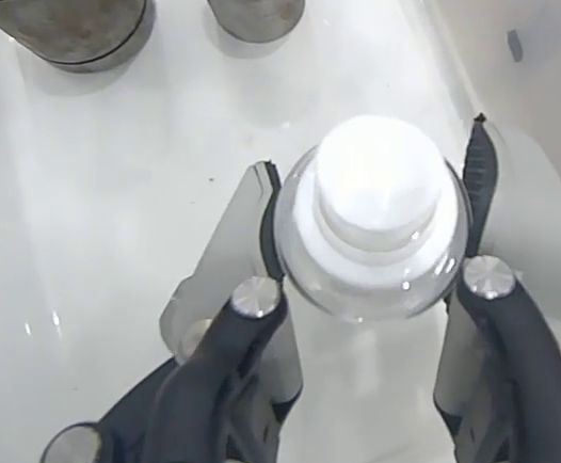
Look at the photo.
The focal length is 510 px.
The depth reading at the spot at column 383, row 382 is 19.3 centimetres.
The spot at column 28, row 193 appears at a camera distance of 21.6 centimetres.
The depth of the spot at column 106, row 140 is 21.3 centimetres.
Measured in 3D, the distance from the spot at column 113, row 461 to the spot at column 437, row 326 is 13.8 centimetres.
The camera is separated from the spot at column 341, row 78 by 20.3 centimetres.
